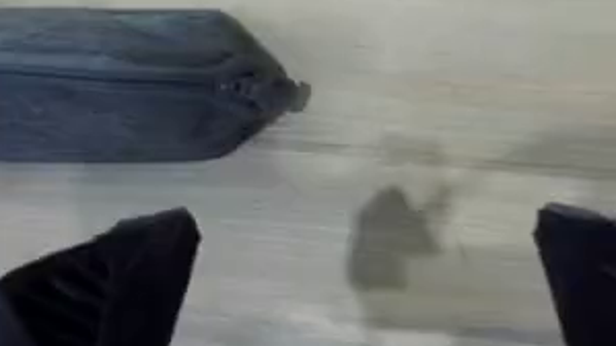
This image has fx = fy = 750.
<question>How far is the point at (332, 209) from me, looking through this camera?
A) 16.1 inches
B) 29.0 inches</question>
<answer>A</answer>
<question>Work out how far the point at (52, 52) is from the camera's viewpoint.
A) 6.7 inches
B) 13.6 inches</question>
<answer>B</answer>
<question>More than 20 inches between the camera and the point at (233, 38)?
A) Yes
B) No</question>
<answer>B</answer>
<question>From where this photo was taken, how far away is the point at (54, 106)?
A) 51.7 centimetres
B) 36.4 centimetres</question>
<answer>B</answer>
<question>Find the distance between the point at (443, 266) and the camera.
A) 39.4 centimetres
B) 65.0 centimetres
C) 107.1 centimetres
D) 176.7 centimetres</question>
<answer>A</answer>
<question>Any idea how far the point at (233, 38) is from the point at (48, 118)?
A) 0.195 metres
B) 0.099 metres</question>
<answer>B</answer>
